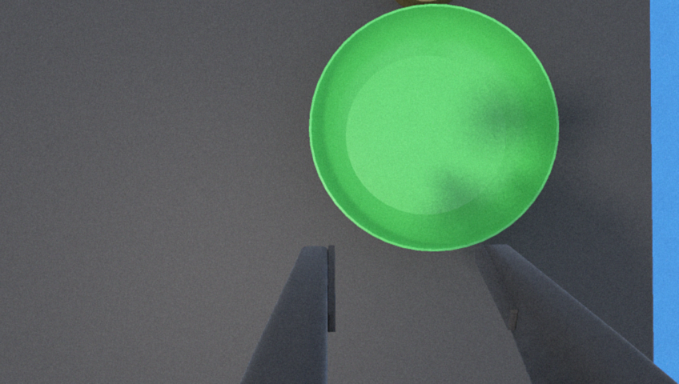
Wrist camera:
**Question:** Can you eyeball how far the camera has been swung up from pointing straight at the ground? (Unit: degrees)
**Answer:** around 3 deg

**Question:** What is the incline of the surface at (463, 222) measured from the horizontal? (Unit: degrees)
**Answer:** around 47 deg

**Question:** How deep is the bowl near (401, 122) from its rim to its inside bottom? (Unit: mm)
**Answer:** around 37mm

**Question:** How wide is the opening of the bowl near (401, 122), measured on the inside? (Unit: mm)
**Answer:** around 145mm

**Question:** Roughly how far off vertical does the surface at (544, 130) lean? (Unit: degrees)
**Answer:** around 18 deg

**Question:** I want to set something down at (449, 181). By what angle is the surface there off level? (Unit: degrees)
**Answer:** around 0 deg

